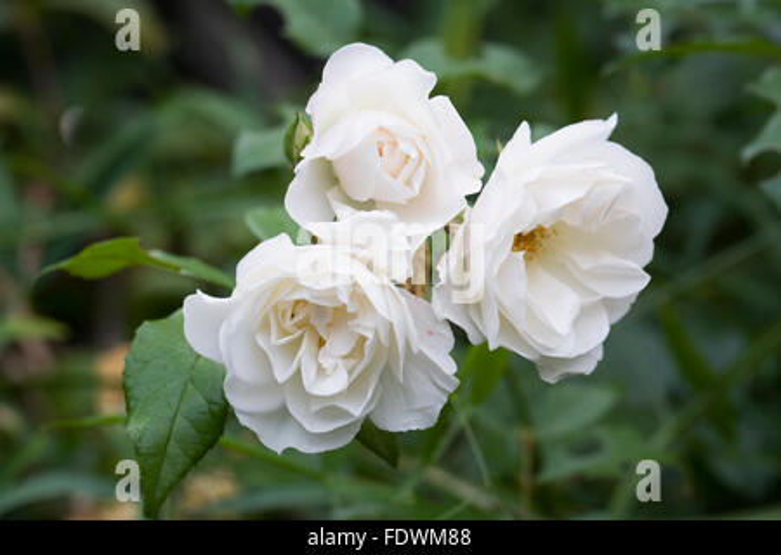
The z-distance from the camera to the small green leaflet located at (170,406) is 37.4 cm.
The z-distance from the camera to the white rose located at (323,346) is 37.1 cm.
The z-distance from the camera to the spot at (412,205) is 37.9 cm.
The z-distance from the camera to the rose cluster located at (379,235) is 35.9 cm.
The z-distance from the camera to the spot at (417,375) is 36.6 cm.
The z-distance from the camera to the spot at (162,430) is 37.2 cm.
